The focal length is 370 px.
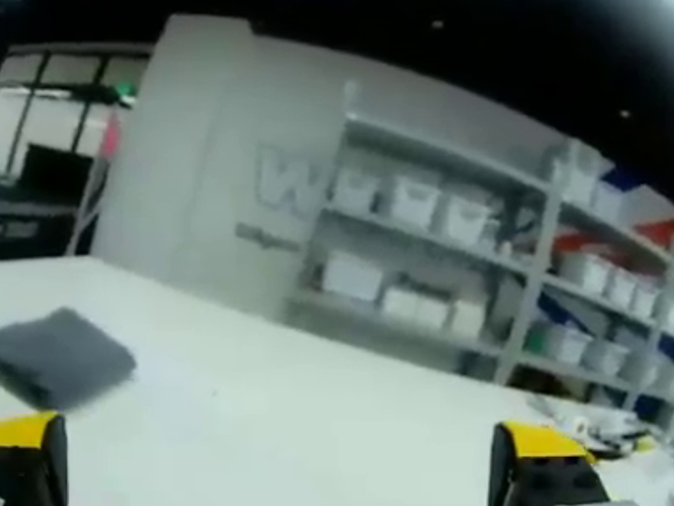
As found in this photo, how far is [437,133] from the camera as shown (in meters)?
2.84

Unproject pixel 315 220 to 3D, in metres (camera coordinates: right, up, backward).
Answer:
(-0.122, 0.191, -2.192)

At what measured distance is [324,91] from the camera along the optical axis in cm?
281.1

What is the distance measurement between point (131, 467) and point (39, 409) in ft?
0.47

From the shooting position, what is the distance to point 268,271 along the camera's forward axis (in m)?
2.83

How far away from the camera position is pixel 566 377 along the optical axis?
2.64 meters

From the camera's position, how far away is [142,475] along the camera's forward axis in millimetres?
311

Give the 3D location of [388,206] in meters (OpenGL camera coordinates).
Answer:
(0.315, 0.281, -2.261)

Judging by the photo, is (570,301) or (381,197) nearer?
(381,197)

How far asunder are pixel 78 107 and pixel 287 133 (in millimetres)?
2523

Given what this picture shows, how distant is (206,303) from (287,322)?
1665 millimetres

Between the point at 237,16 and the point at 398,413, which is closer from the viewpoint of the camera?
the point at 398,413

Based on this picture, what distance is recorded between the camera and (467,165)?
94.74 inches

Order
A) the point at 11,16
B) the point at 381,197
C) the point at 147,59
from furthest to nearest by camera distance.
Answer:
the point at 147,59 > the point at 381,197 > the point at 11,16

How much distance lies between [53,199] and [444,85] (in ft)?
11.02

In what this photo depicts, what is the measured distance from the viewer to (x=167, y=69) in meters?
2.60

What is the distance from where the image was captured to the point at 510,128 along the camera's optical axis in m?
2.84

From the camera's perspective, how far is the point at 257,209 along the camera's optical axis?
9.239 feet

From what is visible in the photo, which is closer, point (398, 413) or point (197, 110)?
point (398, 413)

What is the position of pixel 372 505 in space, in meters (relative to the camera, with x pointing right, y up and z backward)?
(0.059, -0.317, -0.399)

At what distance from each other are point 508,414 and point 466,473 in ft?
1.44

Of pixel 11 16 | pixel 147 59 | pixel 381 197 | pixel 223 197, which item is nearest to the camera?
pixel 11 16

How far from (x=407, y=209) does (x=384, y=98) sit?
117.2 centimetres
